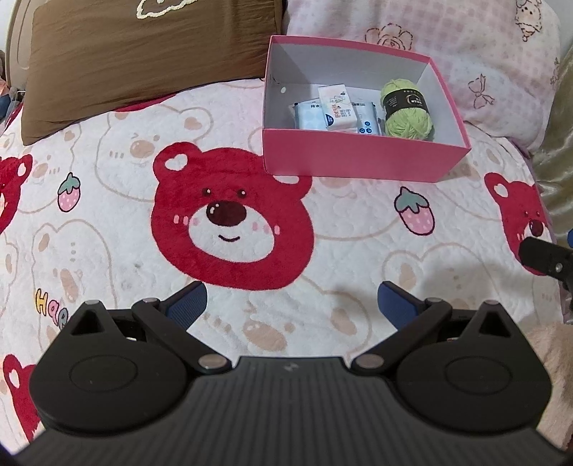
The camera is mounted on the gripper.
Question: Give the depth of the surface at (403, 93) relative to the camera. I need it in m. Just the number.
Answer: 0.368

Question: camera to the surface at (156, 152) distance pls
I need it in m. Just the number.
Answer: 0.387

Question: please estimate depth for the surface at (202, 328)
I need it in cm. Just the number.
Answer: 29.0

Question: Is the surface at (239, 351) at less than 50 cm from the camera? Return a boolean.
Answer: True

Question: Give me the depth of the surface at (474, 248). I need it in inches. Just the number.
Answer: 13.8

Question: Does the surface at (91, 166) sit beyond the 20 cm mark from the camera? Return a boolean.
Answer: True

